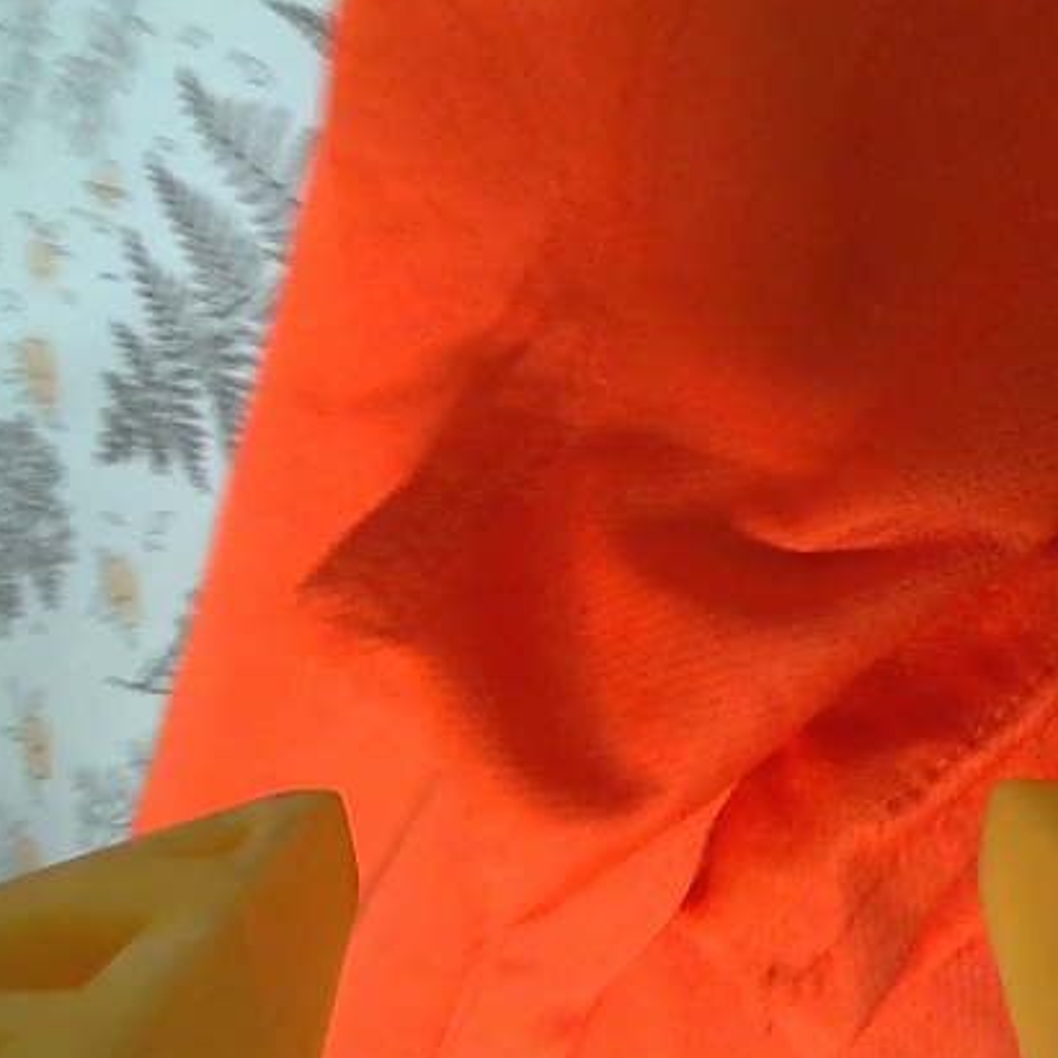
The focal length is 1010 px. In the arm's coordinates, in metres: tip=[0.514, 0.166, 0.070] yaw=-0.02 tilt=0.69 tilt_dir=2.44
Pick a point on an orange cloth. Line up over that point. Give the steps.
Orange cloth: pixel (868, 365)
Going straight down, the gripper lands at: (860, 704)
Offset right in the image ~ 0.002 m
Offset up in the image ~ 0.045 m
Image right, in the arm's axes = (cos(yaw), sin(yaw)) = (cos(-0.02), sin(-0.02)) = (1.000, -0.020)
Image up, in the arm's axes = (-sin(yaw), cos(yaw)) = (0.020, 1.000)
Move = offset right * image right + offset up * image up = 0.002 * (1.000, -0.020) + 0.045 * (0.020, 1.000) = (0.003, 0.045) m
New position = tip + move = (0.514, 0.166) + (0.003, 0.045) = (0.517, 0.211) m
Length of the move = sqrt(0.003**2 + 0.045**2) = 0.045 m
Lined up to begin with (within 0.02 m)? 0.045 >= 0.02, so no
